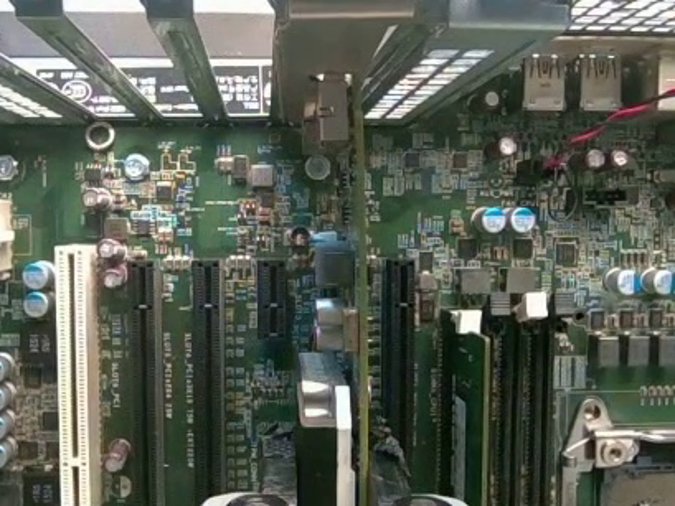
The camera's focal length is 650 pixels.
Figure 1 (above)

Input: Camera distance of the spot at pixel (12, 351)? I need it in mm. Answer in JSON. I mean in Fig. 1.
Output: {"value_mm": 202}
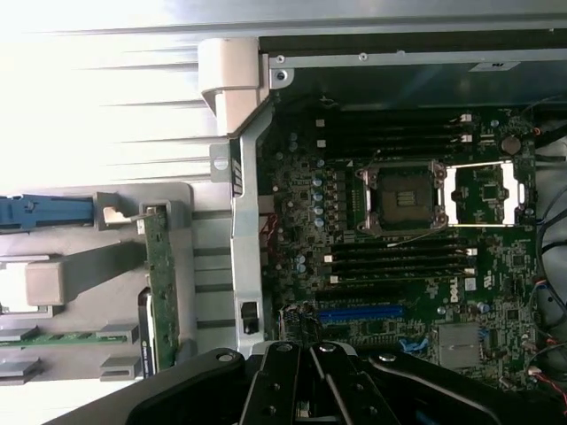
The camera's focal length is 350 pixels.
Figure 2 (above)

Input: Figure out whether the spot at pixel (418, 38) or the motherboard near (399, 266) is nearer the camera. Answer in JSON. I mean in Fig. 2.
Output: {"value": "spot at pixel (418, 38)"}
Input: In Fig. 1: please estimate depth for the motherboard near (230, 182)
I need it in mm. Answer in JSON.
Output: {"value_mm": 209}
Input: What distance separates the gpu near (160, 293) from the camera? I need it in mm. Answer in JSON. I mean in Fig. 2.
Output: {"value_mm": 310}
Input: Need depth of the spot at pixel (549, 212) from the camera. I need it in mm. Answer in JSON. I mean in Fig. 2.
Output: {"value_mm": 370}
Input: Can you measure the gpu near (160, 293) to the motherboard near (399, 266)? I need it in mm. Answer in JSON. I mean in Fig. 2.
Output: {"value_mm": 235}
